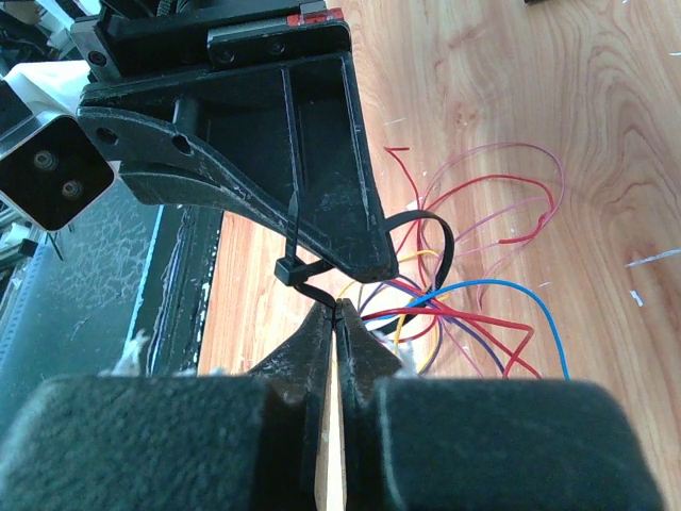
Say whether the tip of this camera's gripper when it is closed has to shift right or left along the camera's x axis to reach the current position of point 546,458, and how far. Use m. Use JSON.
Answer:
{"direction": "right", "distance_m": 0.022}

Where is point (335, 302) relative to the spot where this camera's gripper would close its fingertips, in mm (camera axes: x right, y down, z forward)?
(6, -3, -11)

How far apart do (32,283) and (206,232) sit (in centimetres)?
44.5

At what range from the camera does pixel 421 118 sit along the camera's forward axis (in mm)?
360

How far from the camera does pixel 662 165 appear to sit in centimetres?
24.3

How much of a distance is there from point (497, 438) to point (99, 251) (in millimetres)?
683

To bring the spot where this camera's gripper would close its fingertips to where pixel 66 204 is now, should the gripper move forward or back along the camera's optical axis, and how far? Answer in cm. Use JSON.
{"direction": "forward", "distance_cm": 3.6}

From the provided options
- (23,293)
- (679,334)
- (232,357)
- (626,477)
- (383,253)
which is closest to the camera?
(626,477)

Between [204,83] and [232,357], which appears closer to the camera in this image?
[204,83]

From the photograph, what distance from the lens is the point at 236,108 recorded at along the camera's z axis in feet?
0.51

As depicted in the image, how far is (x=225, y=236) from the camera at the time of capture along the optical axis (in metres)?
0.45

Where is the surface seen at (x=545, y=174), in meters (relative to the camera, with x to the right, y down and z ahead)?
(0.142, -0.054, 0.281)

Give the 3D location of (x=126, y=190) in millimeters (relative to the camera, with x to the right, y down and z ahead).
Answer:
(-328, -97, 638)

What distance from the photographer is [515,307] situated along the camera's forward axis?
258 mm

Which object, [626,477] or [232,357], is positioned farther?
[232,357]

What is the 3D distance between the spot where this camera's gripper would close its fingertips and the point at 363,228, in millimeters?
39

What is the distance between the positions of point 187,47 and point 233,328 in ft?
0.93

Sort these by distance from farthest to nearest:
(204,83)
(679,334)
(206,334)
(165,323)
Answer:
(165,323) → (206,334) → (679,334) → (204,83)

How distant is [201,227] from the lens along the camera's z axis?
1.593ft

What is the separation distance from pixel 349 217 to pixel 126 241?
538 millimetres

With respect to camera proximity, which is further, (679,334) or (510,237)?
(510,237)

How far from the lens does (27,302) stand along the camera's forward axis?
689 millimetres

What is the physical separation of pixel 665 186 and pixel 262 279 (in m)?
0.31

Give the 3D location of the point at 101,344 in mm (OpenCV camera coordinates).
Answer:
(-293, 114, 510)

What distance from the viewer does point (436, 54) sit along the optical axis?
1.248 feet

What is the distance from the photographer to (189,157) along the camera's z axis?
5.70 inches

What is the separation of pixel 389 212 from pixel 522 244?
0.358 feet
